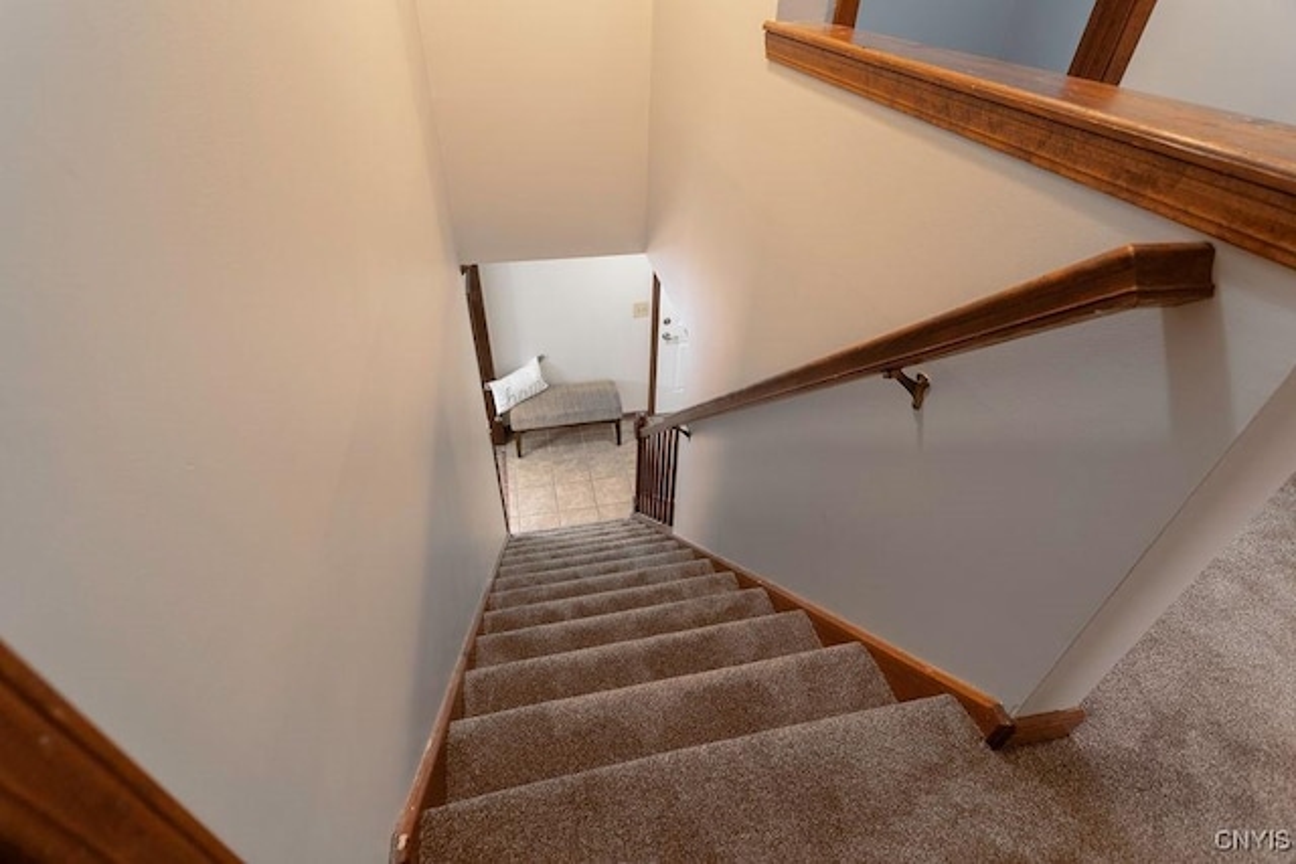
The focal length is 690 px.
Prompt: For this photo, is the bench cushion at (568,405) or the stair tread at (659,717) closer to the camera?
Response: the stair tread

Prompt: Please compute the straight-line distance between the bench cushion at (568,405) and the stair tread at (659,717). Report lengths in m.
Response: 3.277 metres

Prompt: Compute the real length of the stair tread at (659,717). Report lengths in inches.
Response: 38.0 inches

